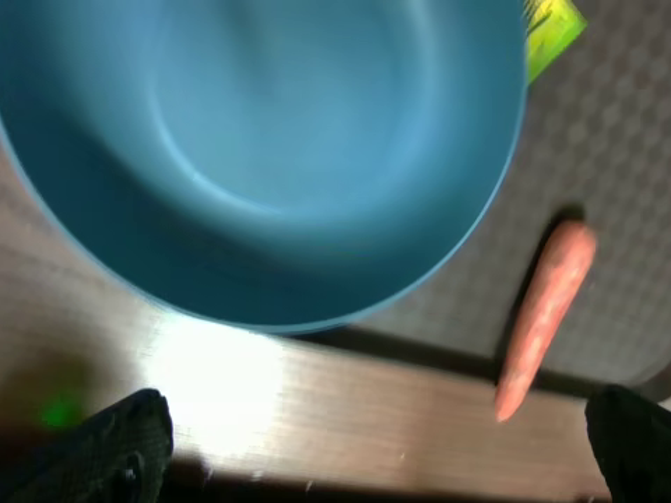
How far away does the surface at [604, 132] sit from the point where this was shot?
Around 262 millimetres.
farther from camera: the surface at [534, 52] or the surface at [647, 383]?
It's the surface at [647, 383].
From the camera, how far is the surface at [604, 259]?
I'd estimate 292 millimetres.
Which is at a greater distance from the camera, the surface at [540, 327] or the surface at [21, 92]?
The surface at [540, 327], by depth.
